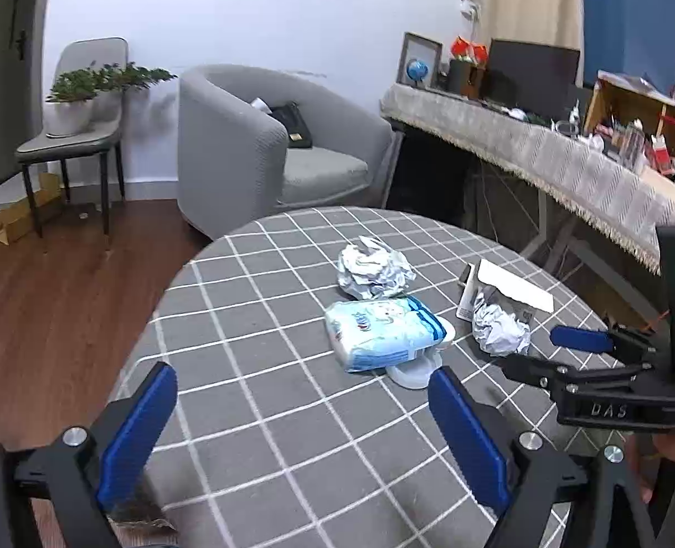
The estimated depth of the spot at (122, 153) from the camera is 129 centimetres.
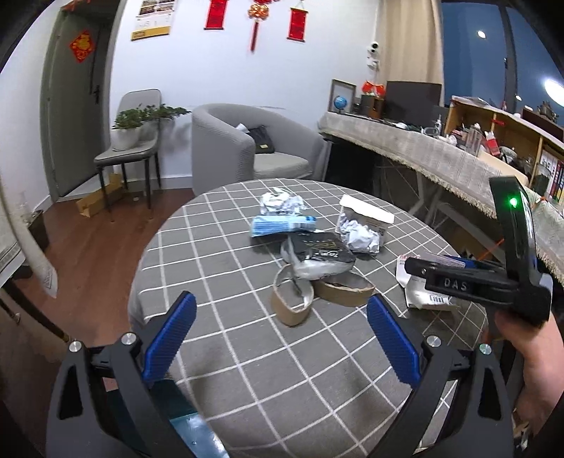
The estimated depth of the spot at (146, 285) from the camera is 18 centimetres.
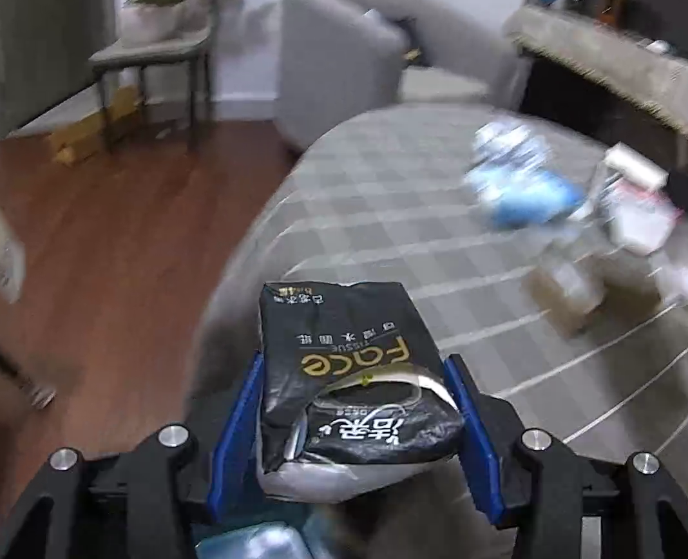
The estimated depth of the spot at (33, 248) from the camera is 89 centimetres.
